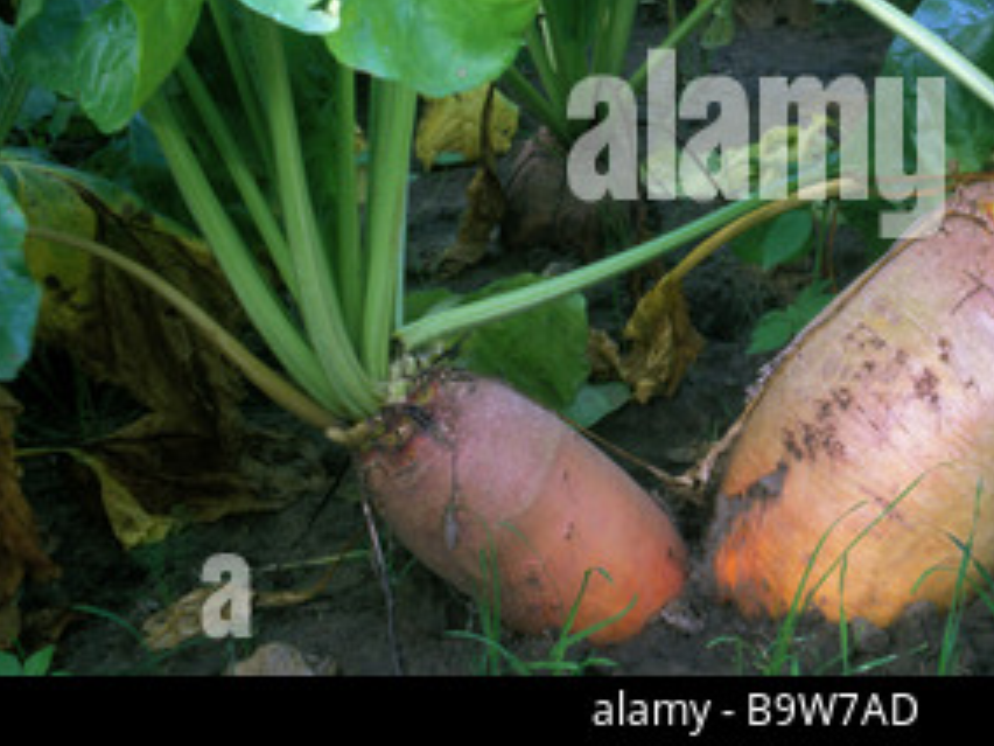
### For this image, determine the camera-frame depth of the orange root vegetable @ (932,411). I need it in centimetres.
86

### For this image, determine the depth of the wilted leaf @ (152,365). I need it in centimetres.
94

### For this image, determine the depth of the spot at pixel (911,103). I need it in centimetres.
92

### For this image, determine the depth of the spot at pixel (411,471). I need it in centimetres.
85

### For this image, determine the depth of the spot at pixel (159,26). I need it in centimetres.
76

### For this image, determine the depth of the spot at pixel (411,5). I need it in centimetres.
73

